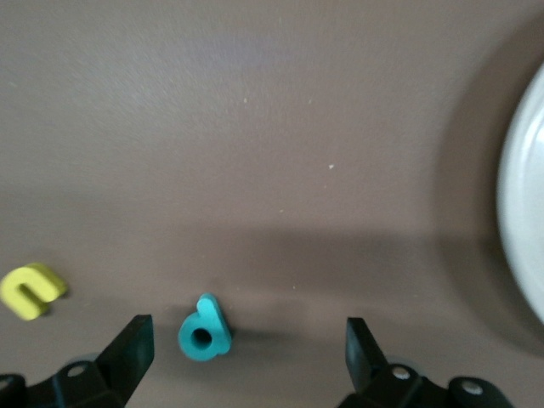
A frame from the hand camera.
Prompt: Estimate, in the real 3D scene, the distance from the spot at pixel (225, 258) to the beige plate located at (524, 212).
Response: 14.5 centimeters

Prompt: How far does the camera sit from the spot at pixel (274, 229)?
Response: 17.2 centimeters

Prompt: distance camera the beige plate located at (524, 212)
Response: 15.0 centimeters

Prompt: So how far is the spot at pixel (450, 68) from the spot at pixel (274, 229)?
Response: 12.0 centimeters

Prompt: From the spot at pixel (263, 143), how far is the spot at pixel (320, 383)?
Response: 13.5 centimeters

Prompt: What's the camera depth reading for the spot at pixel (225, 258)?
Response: 17.3 centimeters

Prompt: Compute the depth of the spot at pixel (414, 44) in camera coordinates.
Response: 16.2 centimeters

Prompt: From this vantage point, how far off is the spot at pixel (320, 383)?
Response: 18.2 centimeters

